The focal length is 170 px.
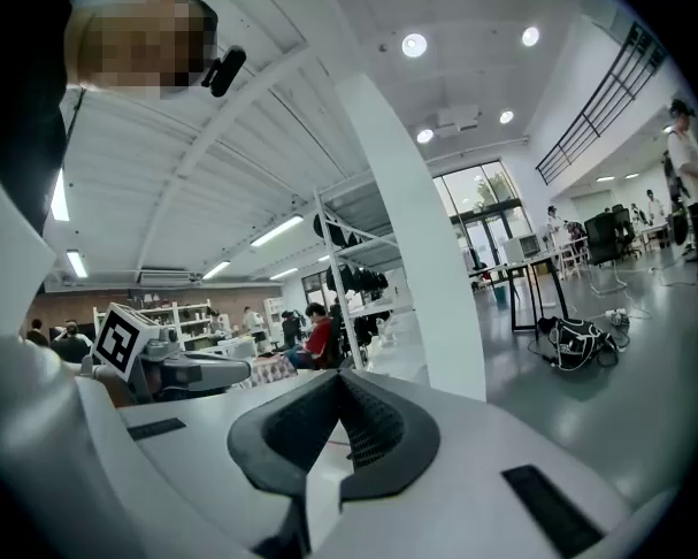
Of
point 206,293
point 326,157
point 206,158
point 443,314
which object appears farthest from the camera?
point 206,293

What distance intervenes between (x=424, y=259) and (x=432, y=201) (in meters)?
0.271

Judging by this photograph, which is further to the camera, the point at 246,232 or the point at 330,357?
the point at 246,232

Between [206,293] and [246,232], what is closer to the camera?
[246,232]

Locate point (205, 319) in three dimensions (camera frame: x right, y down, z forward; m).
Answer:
(-3.493, 0.977, 3.436)

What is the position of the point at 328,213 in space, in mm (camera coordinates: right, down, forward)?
(-167, -538, 1345)

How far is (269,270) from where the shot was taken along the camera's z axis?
4.321m

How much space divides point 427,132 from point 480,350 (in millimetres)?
2915

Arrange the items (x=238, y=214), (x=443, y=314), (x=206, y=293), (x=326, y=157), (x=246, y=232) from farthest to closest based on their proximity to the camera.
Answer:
1. (x=206, y=293)
2. (x=246, y=232)
3. (x=238, y=214)
4. (x=326, y=157)
5. (x=443, y=314)

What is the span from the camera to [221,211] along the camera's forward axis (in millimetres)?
2205

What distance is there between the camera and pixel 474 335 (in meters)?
0.646

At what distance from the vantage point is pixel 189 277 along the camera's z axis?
326.8 centimetres

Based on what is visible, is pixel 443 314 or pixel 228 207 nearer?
pixel 443 314

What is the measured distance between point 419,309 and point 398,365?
53.5cm

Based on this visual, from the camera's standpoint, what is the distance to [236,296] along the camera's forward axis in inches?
162.03

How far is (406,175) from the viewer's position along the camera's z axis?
2.535 feet

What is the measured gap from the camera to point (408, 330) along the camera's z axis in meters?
1.787

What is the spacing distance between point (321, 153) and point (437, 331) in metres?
2.278

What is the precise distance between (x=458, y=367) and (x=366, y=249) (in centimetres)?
90.1

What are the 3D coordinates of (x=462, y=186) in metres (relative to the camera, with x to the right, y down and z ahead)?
(2.539, -2.052, 3.184)

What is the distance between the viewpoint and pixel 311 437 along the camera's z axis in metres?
0.074

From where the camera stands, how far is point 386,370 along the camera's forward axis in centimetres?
106.2

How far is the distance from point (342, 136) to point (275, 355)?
2.604 m
